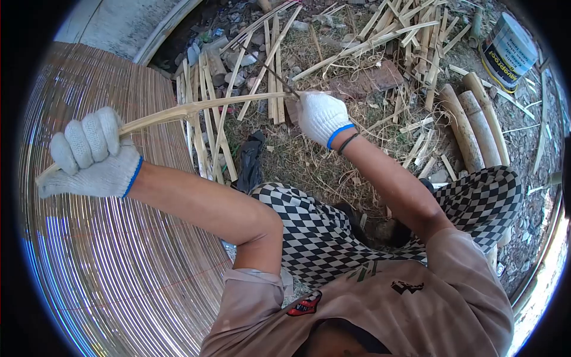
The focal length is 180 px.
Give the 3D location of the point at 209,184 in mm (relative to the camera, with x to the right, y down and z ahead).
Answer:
(-122, 10, 234)

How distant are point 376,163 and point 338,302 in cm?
22.7

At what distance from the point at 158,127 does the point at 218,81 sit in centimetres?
45.2

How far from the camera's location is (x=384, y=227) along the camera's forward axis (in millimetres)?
621

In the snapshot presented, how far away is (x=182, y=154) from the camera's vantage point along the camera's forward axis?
70.7 centimetres

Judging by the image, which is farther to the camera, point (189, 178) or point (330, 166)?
point (330, 166)

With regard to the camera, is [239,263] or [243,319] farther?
[239,263]

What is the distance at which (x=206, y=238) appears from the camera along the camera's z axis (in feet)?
2.029

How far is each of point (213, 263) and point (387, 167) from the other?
0.641 meters

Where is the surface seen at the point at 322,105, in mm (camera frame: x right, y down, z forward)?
(46, -132, 316)

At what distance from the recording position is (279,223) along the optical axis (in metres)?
0.323

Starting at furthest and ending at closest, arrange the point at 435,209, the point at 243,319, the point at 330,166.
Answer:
1. the point at 330,166
2. the point at 435,209
3. the point at 243,319

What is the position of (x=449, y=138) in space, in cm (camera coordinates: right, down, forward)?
(62.3, -15.7, 54.3)

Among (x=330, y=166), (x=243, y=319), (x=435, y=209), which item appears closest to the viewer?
(x=243, y=319)

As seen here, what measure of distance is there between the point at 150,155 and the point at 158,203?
53.1cm

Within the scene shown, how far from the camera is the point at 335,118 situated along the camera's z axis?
0.310 m

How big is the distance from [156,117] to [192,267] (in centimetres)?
52.4

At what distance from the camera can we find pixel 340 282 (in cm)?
28.8

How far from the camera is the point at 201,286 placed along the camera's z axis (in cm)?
47.2

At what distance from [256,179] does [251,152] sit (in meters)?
0.166

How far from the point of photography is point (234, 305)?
20.2 centimetres

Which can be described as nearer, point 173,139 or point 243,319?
point 243,319

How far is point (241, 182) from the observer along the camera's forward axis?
2.088ft
